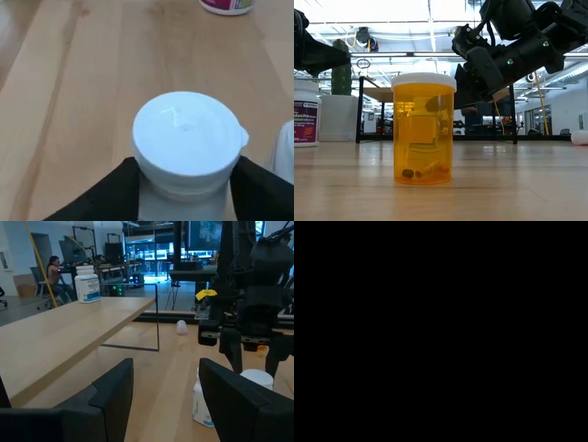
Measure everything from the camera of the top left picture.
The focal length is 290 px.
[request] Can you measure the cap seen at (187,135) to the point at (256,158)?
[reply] 10.9 cm
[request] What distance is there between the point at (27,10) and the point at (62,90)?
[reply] 14.8 cm
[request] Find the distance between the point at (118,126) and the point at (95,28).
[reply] 13.6 cm
